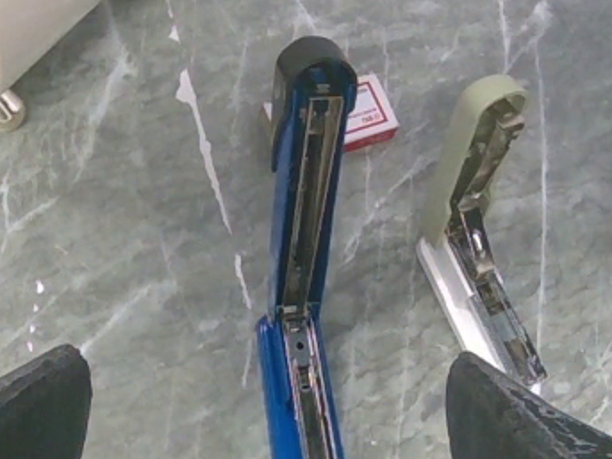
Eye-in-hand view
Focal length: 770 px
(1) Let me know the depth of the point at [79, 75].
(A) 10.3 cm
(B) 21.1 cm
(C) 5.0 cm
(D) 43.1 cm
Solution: (D)
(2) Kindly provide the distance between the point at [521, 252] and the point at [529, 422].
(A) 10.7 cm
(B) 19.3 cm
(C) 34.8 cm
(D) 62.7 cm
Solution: (C)
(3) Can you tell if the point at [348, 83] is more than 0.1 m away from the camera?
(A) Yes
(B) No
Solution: (A)
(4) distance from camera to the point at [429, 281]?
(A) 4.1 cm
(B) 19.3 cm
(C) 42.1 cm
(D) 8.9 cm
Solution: (C)
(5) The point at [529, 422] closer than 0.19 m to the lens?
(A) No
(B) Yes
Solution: (B)
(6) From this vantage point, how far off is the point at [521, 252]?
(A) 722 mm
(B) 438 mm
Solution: (B)
